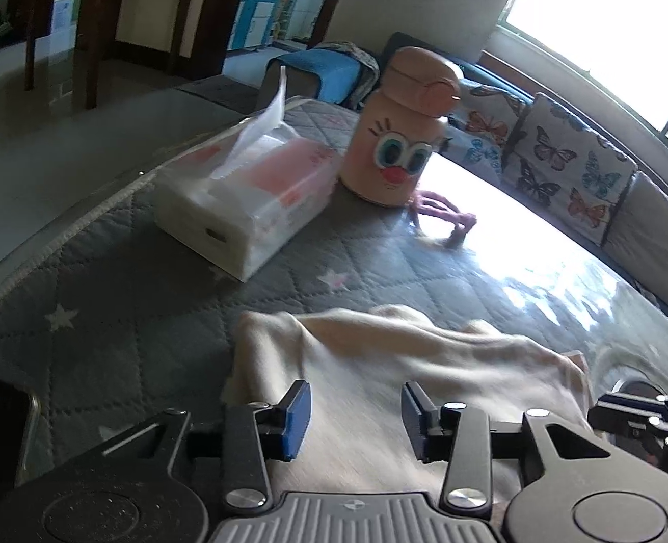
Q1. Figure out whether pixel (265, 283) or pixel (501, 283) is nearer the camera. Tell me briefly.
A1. Pixel (265, 283).

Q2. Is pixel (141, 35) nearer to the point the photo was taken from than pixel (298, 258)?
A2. nope

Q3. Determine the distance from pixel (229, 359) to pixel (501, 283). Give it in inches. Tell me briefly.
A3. approx 11 in

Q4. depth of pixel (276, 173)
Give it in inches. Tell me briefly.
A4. Estimated at 10 in.

